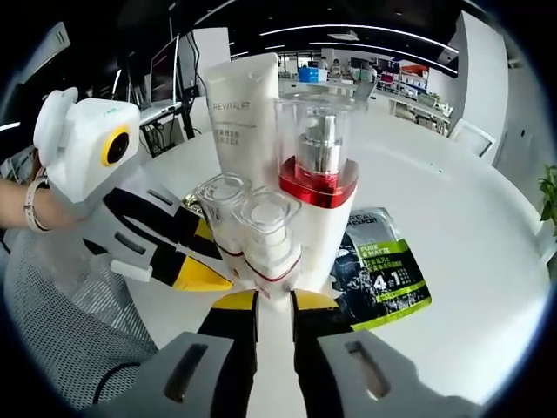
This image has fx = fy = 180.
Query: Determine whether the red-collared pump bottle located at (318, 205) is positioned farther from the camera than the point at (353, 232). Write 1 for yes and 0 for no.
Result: 0
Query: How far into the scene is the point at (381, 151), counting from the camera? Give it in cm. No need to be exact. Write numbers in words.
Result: forty centimetres
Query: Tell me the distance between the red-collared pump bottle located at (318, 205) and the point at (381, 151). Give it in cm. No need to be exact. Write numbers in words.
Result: forty-two centimetres
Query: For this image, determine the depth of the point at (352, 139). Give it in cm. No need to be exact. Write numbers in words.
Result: forty-five centimetres
